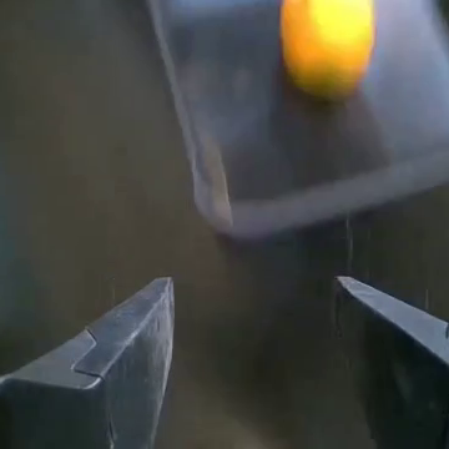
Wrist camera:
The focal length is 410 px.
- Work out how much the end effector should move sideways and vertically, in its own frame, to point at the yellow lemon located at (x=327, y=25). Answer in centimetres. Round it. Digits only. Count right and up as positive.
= 5, 8
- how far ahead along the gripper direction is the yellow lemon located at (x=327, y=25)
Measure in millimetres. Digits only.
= 165
